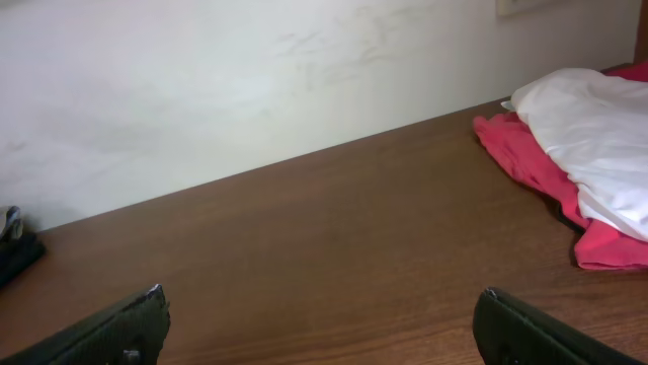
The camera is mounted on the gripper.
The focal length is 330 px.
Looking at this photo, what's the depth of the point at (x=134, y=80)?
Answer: 55 cm
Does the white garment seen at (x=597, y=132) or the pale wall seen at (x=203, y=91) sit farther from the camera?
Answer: the pale wall
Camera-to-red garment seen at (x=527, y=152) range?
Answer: 42 cm
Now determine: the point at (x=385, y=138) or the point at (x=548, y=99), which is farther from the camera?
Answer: the point at (x=385, y=138)
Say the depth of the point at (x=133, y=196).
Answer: 66 cm
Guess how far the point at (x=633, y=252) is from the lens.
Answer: 26 cm
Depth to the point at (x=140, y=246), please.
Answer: 51 cm
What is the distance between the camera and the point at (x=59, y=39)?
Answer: 52 cm
